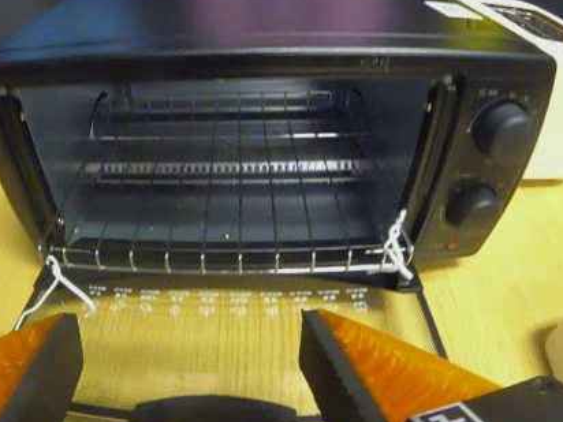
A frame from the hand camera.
1. Is the camera closer to the spot at (524, 343) than to the spot at (496, 37)?
Nope
2. The spot at (317, 370) or the spot at (522, 14), which one's closer?
The spot at (317, 370)
3. How far is the black toaster oven at (257, 137) from me, looking through this camera? No need to be exact.
394 mm
